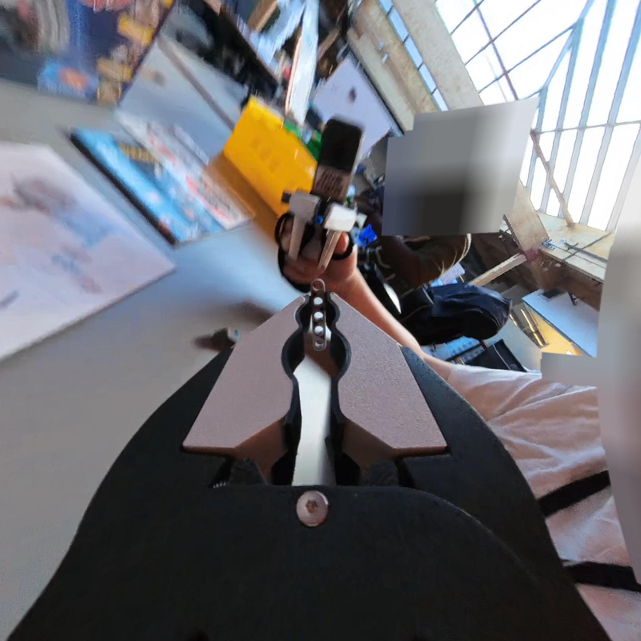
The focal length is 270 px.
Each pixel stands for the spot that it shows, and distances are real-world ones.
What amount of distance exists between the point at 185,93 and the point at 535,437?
822mm

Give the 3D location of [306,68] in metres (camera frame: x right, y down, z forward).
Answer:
(-0.061, -1.074, 1.147)

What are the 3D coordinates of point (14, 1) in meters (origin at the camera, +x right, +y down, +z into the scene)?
(-0.204, -0.213, 0.179)

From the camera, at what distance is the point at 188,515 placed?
0.049m

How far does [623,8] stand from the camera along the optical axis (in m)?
3.701

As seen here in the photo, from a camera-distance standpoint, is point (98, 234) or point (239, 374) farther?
point (98, 234)

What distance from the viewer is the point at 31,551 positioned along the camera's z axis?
0.105 m

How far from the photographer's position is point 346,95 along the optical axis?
126.90 inches

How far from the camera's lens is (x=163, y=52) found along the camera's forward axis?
0.568 m

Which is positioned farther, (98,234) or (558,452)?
(558,452)

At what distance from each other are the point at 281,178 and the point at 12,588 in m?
0.553

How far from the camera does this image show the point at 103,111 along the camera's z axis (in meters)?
0.295

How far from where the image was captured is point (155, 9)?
0.838 ft

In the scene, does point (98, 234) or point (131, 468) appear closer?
point (131, 468)

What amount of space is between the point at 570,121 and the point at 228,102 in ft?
23.303

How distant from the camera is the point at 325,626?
38mm

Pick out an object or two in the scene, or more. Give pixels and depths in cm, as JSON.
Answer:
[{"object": "grey holed beam", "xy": [318, 321], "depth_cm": 13.8}, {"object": "counter", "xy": [104, 381], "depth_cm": 15.5}]

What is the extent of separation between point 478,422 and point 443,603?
0.133 ft
